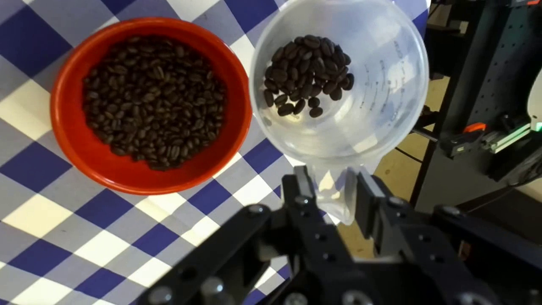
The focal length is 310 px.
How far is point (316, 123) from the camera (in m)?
0.226
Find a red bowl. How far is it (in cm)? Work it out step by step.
Location: (101, 159)
Endpoints: (139, 18), (161, 194)
Span in the image = √((161 - 139)² + (194 - 18)²) = 177 px
Physical span ≈ 15.2 cm
Depth = focal length · physical span / span in the image = 310 · 15.2 / 177 = 26.6 cm
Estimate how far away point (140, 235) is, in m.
0.364
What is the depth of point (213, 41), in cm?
24.2
